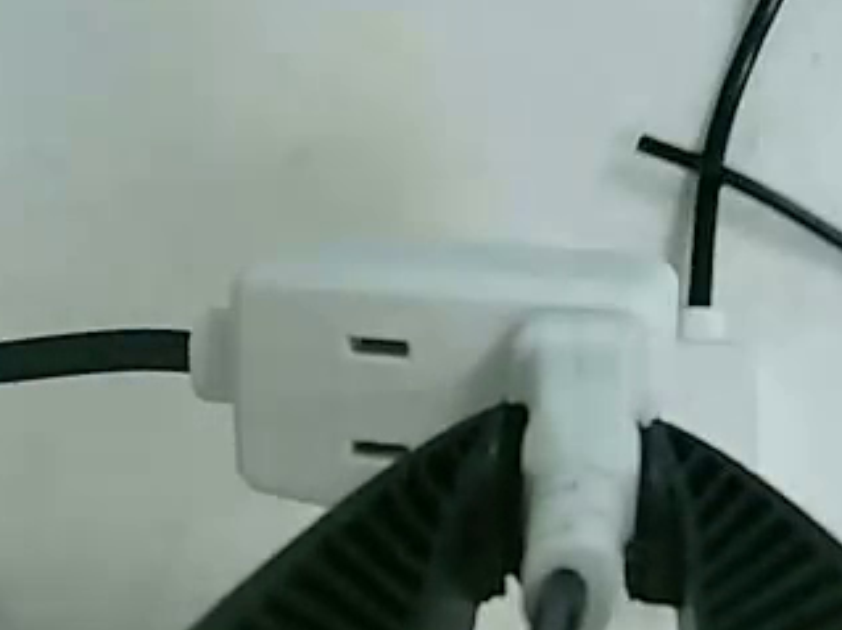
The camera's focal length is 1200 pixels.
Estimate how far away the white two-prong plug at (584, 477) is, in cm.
12.3
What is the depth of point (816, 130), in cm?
27.8
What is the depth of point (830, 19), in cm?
28.7
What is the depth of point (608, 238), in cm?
27.3
